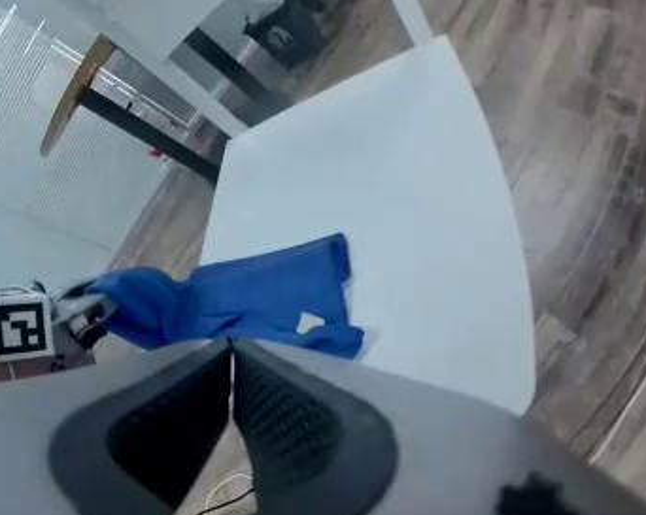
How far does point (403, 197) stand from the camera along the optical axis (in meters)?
0.276

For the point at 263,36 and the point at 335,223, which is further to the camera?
the point at 263,36

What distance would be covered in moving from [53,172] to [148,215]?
0.691m

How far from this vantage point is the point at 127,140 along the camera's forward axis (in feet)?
4.503

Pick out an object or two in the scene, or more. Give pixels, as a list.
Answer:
- cloth (235,295)

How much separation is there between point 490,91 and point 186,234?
1.326m

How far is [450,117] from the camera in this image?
266 mm

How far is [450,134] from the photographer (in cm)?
26.3

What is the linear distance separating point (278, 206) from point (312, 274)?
117mm

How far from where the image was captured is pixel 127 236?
68.13 inches

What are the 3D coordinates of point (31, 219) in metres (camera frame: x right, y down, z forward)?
(-1.878, -0.159, 1.233)

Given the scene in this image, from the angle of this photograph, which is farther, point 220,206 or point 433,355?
point 220,206

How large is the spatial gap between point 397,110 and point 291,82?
1.110 meters

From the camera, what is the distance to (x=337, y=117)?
349mm

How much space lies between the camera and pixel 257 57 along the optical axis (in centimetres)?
145.3

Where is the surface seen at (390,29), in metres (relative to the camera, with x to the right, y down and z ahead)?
(0.318, -0.859, 0.923)

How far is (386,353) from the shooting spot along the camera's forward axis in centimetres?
25.2

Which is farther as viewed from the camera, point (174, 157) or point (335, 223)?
point (174, 157)
